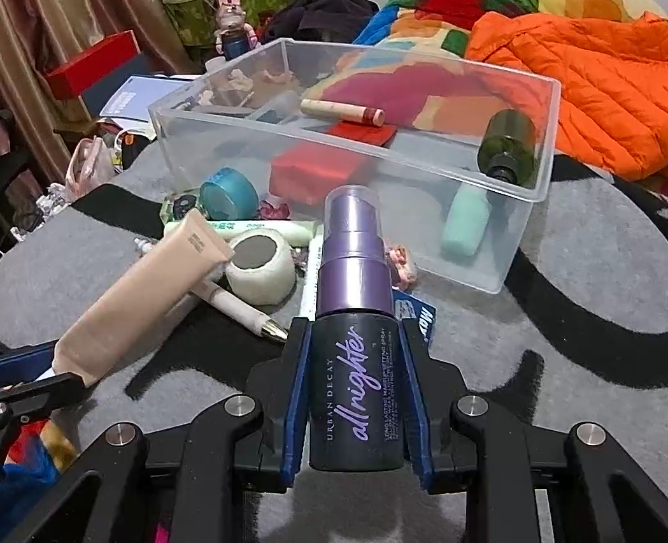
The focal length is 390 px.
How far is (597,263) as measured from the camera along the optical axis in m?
0.206

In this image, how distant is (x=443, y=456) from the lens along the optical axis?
0.231 ft

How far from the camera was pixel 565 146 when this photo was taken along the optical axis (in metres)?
0.379

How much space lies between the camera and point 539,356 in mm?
176

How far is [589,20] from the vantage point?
1.417 ft

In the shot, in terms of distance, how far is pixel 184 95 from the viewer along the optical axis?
0.857 feet

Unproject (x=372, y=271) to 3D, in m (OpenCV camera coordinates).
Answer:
(0.011, 0.000, 0.115)

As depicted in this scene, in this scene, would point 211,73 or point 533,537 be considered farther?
point 211,73

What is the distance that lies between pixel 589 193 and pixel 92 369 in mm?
336

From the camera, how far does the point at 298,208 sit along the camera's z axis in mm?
239

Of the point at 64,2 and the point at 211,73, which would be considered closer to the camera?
the point at 211,73

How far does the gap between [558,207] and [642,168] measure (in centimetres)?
24.9

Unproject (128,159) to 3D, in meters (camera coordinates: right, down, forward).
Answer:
(-0.413, -0.215, 0.687)

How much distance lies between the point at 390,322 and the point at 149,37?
2.046m

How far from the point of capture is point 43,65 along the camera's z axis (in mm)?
1249

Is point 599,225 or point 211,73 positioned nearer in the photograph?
point 599,225

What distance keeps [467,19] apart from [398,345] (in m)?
0.825
